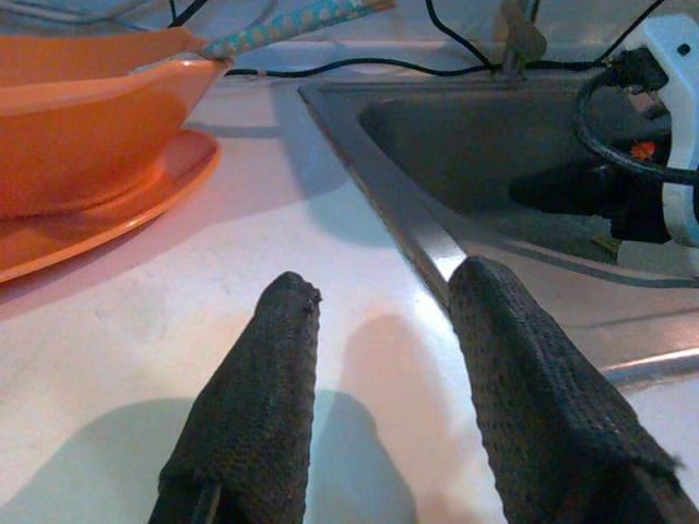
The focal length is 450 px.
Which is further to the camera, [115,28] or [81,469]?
[115,28]

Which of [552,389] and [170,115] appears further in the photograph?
[170,115]

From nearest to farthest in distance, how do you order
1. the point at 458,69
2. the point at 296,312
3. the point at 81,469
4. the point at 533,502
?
the point at 533,502, the point at 296,312, the point at 81,469, the point at 458,69

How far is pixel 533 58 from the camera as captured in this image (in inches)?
18.64

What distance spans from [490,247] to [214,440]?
144 millimetres

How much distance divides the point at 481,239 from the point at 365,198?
7.1 cm

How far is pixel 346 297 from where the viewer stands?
16.2 cm

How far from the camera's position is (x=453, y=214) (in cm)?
20.6

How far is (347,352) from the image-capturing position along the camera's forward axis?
138mm

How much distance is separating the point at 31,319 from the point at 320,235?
111mm

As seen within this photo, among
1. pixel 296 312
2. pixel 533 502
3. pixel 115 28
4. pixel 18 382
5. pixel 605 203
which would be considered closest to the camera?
pixel 533 502

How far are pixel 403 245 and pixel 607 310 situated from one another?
3.12 inches

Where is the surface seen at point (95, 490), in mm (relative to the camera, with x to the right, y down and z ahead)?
(-59, 52, 101)

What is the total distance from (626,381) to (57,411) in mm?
160

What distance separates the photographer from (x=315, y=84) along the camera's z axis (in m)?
0.43

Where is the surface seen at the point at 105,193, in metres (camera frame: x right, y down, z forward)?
(-0.114, -0.032, 0.203)

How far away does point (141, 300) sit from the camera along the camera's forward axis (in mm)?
156

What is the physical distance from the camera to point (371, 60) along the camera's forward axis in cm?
49.2

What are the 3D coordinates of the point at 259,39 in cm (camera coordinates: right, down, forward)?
(-4.3, -10.4, 20.4)

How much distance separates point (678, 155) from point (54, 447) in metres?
0.25

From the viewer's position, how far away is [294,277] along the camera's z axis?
93 mm

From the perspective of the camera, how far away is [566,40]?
542 millimetres

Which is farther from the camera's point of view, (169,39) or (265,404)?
(169,39)
